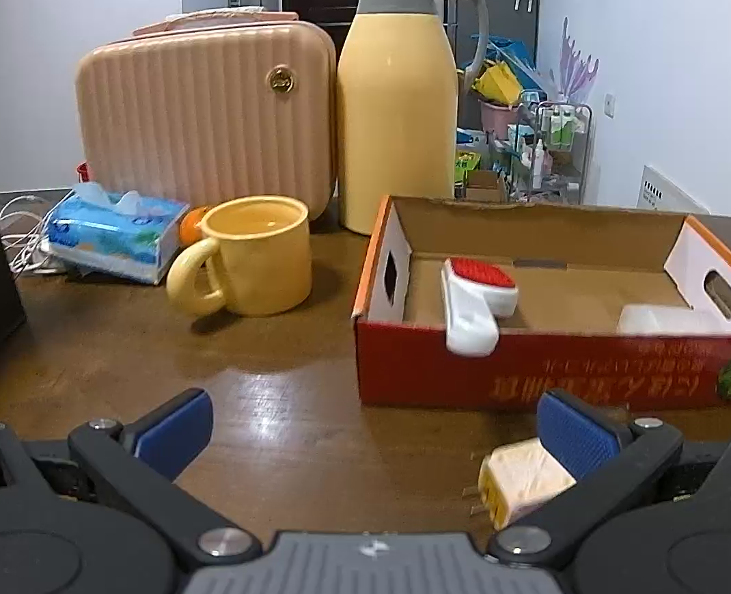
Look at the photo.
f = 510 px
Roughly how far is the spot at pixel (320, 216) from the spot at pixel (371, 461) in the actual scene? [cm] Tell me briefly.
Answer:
About 38.7 centimetres apart.
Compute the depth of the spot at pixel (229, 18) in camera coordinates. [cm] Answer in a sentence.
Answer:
It's 51.8 centimetres away.
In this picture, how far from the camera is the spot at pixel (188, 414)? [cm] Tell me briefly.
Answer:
12.3 centimetres from the camera.
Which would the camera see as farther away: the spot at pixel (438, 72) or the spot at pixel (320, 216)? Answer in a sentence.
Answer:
The spot at pixel (320, 216) lies farther out.
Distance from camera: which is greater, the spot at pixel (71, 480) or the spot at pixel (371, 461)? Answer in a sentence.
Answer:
The spot at pixel (371, 461) sits farther back.
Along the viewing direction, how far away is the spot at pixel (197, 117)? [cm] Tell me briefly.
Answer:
Somewhere near 50.7 centimetres.
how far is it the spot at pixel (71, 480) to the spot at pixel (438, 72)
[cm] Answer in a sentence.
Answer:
The distance is about 51.8 centimetres.
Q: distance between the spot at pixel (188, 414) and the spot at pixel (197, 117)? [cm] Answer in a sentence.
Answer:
I'd say 46.5 centimetres.
